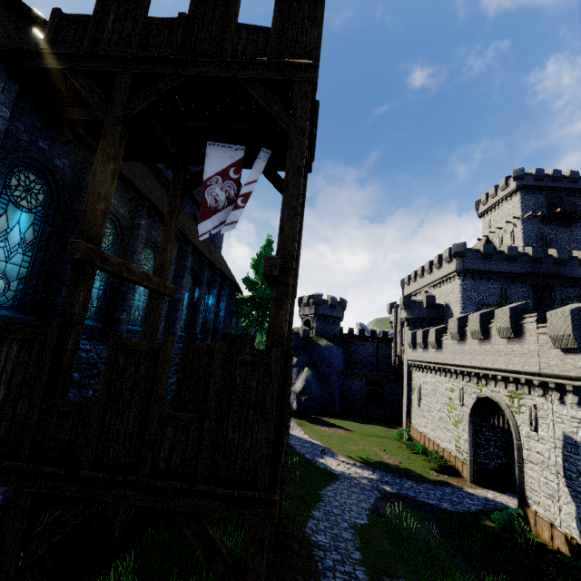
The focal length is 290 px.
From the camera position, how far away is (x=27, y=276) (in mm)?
7754

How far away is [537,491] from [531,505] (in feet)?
3.40

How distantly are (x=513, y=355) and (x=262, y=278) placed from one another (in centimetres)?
2009

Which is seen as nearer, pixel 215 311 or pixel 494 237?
pixel 215 311

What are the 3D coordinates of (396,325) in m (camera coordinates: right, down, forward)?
(17.34, 5.73, 47.62)

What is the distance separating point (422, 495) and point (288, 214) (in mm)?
21501

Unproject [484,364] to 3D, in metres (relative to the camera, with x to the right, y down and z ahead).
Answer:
(13.63, 5.20, 20.42)

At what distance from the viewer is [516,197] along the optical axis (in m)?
45.8

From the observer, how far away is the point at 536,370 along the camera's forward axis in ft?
52.3

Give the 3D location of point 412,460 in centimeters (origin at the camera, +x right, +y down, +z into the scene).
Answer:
(1047, 1459, 2491)

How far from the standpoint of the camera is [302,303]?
5178 cm

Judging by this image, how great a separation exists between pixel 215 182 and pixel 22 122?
4754mm

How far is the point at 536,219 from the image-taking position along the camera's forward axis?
44.1 meters

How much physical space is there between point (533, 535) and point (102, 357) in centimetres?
2269

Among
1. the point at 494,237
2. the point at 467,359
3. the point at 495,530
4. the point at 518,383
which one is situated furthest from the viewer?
the point at 494,237

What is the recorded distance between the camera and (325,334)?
158ft

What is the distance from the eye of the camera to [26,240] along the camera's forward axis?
25.1 feet

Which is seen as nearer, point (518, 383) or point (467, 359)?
point (518, 383)

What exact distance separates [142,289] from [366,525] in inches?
567

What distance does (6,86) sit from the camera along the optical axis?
20.9 feet

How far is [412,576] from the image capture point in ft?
31.0

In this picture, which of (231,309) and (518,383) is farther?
(231,309)

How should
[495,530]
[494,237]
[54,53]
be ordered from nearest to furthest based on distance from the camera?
[54,53] → [495,530] → [494,237]
